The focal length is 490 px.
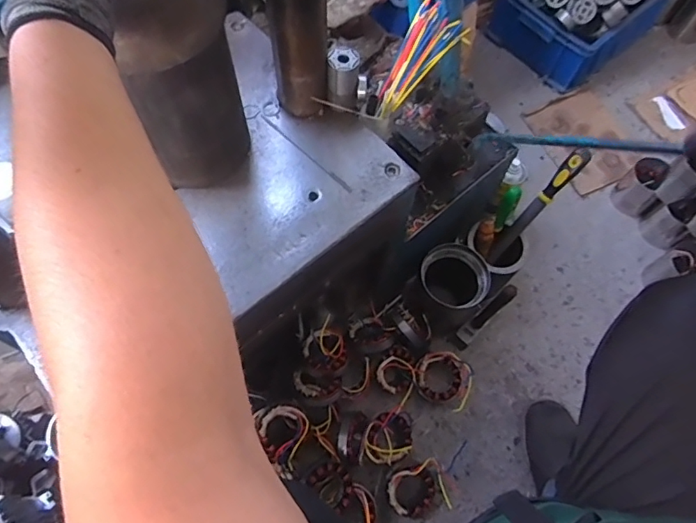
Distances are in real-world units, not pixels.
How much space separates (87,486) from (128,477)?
0.015 m

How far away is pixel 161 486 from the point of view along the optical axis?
173 millimetres

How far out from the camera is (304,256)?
54.8 centimetres

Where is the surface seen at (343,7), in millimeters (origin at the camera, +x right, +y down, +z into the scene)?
(-7, -395, 764)

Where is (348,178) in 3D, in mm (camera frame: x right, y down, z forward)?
(1, -100, 591)

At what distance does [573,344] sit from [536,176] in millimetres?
376

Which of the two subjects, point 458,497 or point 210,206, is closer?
point 210,206

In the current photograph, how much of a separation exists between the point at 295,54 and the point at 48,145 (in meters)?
0.368

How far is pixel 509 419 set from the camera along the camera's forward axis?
2.993ft

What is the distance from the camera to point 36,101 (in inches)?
9.68

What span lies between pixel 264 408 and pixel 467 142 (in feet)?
1.778

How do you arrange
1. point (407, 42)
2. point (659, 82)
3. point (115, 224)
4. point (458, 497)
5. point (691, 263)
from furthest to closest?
point (659, 82) → point (691, 263) → point (458, 497) → point (407, 42) → point (115, 224)

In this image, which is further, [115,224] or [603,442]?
[603,442]

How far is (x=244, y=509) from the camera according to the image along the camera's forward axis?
0.609ft

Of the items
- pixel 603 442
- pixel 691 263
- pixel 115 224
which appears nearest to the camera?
pixel 115 224

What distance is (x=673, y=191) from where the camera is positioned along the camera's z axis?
99.4 centimetres

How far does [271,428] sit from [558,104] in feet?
3.274

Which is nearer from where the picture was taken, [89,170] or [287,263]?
[89,170]

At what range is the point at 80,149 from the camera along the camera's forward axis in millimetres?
234

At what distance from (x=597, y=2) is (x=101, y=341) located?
1279 mm

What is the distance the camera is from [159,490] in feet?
0.564

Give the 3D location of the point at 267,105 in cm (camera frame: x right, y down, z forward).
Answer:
(-10.5, -20.2, 63.4)

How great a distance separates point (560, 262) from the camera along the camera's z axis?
1.048 m
